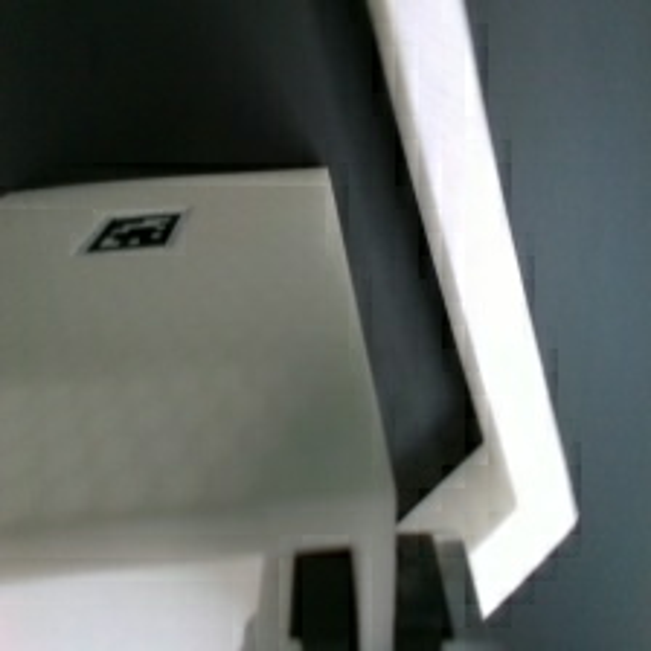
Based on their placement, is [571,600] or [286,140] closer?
[286,140]

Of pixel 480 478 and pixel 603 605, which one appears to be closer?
pixel 480 478

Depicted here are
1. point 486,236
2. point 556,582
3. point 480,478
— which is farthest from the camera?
point 556,582

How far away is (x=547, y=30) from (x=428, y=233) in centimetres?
6.1

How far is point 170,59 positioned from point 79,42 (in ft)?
0.096

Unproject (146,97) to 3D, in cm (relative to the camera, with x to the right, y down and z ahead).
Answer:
(-6.4, -4.4, 16.1)

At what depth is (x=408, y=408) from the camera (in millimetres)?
197

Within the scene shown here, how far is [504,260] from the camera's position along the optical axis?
15.7cm

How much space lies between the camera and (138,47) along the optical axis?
0.518ft

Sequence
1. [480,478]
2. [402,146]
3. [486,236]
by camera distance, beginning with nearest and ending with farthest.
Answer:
[486,236], [402,146], [480,478]

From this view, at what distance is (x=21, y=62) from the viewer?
15.5cm

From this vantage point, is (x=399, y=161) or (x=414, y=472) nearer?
(x=399, y=161)

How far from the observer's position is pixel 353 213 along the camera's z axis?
0.177m

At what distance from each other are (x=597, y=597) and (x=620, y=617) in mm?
17

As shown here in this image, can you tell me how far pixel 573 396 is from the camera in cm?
20.6

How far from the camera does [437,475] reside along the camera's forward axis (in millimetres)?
206

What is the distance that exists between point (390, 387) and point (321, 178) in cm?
6.0

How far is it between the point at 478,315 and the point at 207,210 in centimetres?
9.2

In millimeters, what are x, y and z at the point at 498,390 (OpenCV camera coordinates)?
(61, 14, 166)

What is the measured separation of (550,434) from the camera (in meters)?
0.173

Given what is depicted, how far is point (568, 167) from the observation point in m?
0.184

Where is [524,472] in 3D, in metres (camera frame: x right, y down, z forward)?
(0.074, 0.032, 0.175)

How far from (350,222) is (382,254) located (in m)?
0.015
